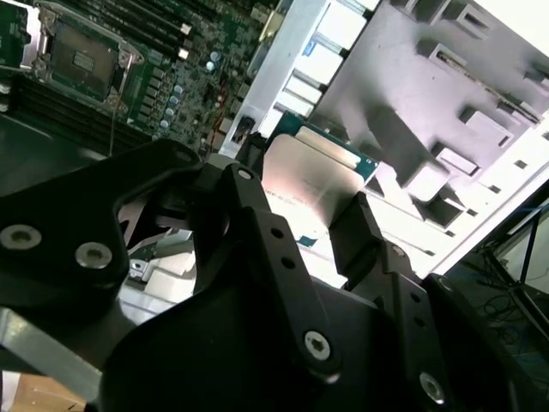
<question>Looking at this photo, what's the depth of the surface at (36, 207)? In inches, please. Digits only.</question>
<answer>2.8</answer>
<question>Find the distance between the cpu near (309, 184) and the camera. In inches, please. Digits only.</question>
<answer>5.9</answer>
<question>Distance of the surface at (537, 230) from the lens? In inches, please. Digits only.</question>
<answer>51.9</answer>
<question>If I'm looking through this camera, how far away is the surface at (230, 371)? In inches, please. Digits only.</question>
<answer>2.4</answer>
<question>Tell me how far it is between the cpu near (309, 184) and the surface at (61, 299). In inches, please. Digits only.</question>
<answer>4.2</answer>
<question>Which is farther out, the surface at (63, 370) or the surface at (442, 127)?</question>
<answer>surface at (442, 127)</answer>
